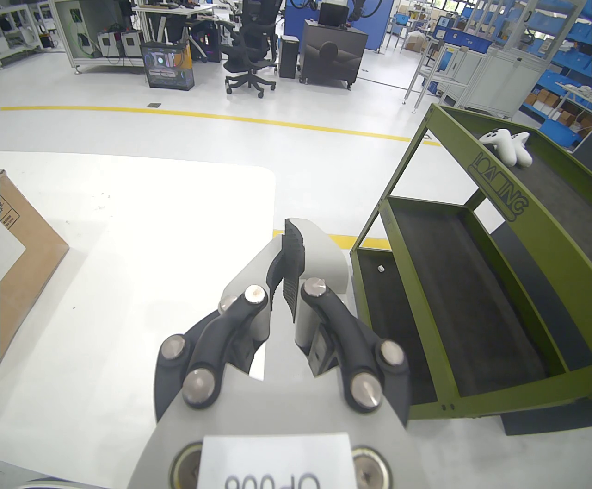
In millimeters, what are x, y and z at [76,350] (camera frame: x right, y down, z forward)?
(-277, 152, 274)

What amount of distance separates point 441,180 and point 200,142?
208.5 cm

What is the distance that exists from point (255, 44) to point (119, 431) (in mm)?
2720

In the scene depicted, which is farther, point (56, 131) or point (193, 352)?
point (56, 131)

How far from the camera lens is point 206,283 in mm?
363

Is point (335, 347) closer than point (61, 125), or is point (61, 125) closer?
point (335, 347)

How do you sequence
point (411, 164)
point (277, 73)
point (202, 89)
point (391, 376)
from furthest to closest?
point (277, 73) → point (202, 89) → point (411, 164) → point (391, 376)

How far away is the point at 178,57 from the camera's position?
203.5 centimetres

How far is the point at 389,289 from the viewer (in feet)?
3.17

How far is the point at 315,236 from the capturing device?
109 millimetres

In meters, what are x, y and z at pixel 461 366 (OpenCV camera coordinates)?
(0.396, 0.296, 0.469)

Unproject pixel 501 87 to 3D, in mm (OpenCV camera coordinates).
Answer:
(2904, -1990, 2672)

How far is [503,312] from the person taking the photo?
0.58 meters

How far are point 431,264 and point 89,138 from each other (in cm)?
219.9

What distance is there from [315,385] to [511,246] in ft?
3.38

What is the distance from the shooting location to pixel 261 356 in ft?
1.00

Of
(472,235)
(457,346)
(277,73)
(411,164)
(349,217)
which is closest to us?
(457,346)

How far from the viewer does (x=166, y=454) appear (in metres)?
0.04

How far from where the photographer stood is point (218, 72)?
8.891ft

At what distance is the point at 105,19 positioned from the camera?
2352 mm

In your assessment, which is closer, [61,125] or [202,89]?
[61,125]

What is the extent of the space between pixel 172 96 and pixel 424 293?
2646mm

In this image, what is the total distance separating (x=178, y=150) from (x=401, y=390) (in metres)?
1.86
